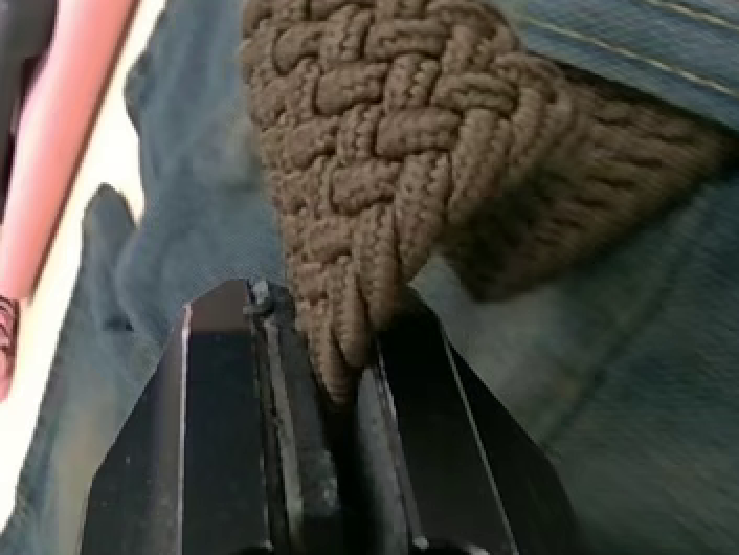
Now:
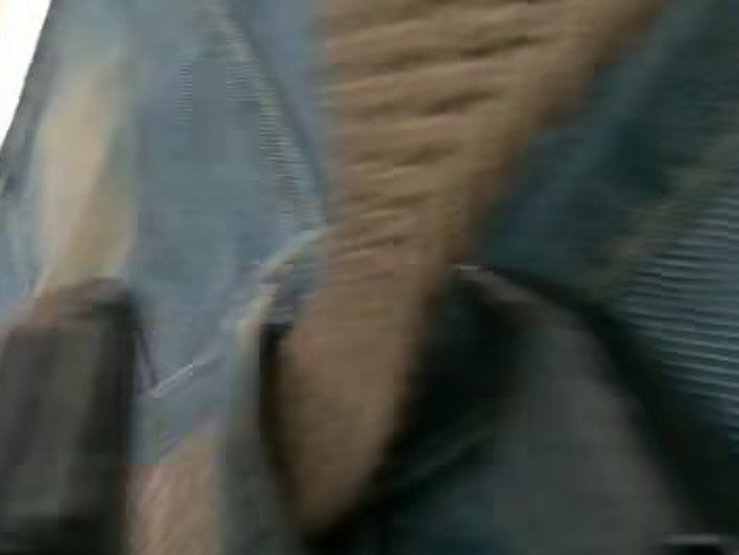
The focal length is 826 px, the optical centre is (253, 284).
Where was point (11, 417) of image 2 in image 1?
on the gripper
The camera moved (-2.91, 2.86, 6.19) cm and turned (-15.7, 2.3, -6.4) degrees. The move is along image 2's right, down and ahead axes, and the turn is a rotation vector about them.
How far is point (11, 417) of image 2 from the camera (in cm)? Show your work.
Match in image 1: it moves with the camera, so can't triangulate
Depth ~ 6.6 cm
